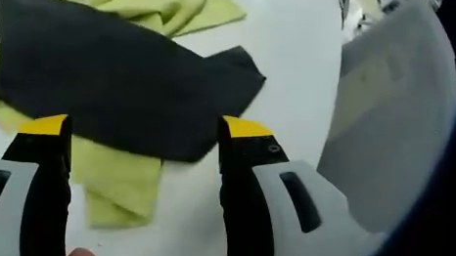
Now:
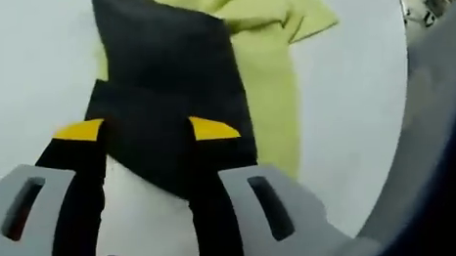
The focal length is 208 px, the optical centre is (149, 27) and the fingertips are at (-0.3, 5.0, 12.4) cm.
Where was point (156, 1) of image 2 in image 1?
out of view
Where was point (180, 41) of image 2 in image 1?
[55, 31]
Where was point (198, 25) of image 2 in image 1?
[78, 17]
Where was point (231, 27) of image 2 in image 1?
[112, 19]
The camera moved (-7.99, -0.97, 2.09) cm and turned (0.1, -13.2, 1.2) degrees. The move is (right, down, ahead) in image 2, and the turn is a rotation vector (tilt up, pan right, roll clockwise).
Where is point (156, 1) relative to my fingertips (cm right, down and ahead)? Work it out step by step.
Match in image 1: out of view, so can't triangulate
Estimated depth ≈ 25.7 cm
Right of the camera = (x − centre x) × depth ÷ focal length = (156 − 149) × 25.7 ÷ 208 = 0.9 cm
Down from the camera = (y − centre y) × depth ÷ focal length = (1 − 27) × 25.7 ÷ 208 = -3.2 cm
From the fingertips = (right, down, depth) − fingertips = (0.9, -3.2, 25.7) − (-0.3, 5.0, 12.4) = (1.2, -8.2, 13.3) cm
Is that point where the fingertips would close? no
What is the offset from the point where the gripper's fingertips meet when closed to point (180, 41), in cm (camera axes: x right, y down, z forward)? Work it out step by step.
Match in image 1: (55, 31)
Lens distortion: too large to triangulate
Estimated depth ≈ 20.1 cm
Right of the camera = (x − centre x) × depth ÷ focal length = (180 − 149) × 20.1 ÷ 208 = 3.0 cm
Down from the camera = (y − centre y) × depth ÷ focal length = (41 − 27) × 20.1 ÷ 208 = 1.4 cm
From the fingertips = (right, down, depth) − fingertips = (3.0, 1.4, 20.1) − (-0.3, 5.0, 12.4) = (3.3, -3.6, 7.7) cm
Is that point where the fingertips would close? no
